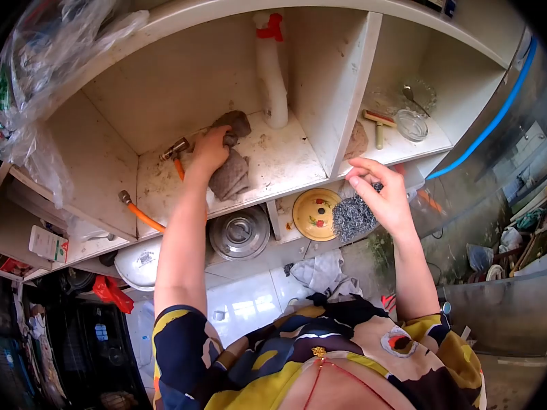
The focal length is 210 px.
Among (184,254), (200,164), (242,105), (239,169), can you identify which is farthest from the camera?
(242,105)

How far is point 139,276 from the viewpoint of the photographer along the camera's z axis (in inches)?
19.68

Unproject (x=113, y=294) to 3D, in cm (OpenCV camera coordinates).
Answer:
(-60.6, 33.2, 57.1)

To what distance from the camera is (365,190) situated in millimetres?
279

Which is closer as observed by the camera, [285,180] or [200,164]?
[200,164]

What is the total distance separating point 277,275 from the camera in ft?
4.485

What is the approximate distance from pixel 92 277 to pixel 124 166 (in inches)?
22.46

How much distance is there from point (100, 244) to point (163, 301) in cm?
35.6

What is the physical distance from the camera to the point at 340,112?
0.951ft

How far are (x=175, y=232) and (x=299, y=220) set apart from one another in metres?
0.546

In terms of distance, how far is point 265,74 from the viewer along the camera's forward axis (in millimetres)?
381

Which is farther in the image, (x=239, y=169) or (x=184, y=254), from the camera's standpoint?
(x=239, y=169)

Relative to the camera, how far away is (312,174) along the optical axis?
1.473ft

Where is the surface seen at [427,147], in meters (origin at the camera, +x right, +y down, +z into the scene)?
(0.433, -0.166, 0.460)

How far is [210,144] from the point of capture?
0.392 metres

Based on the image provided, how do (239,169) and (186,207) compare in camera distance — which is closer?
(186,207)

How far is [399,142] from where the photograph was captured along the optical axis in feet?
1.548

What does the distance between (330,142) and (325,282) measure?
102.0cm

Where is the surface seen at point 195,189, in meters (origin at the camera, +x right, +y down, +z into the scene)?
(-0.134, -0.028, 0.345)

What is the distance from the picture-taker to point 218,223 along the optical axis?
0.690m

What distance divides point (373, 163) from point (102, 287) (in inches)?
35.94

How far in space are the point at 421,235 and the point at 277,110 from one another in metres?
1.425

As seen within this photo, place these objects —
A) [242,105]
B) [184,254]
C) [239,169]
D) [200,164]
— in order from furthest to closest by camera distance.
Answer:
[242,105] > [239,169] > [200,164] > [184,254]
